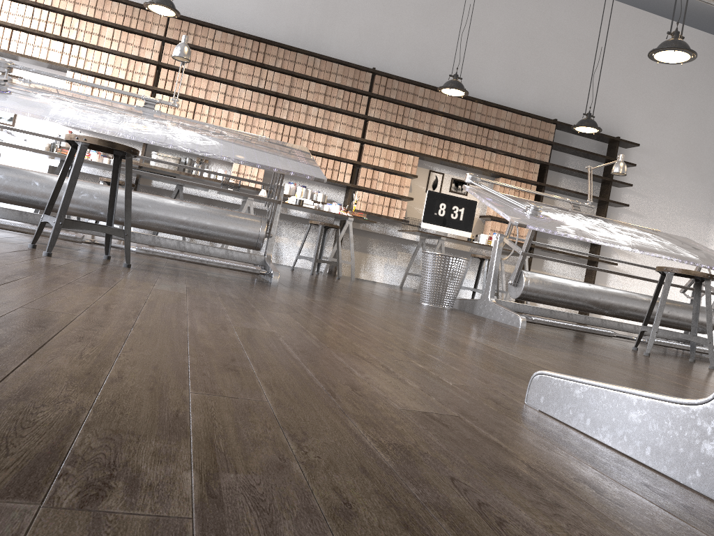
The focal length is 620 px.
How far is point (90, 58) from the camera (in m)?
6.433
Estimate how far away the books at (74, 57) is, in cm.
642.1
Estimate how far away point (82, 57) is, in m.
6.411
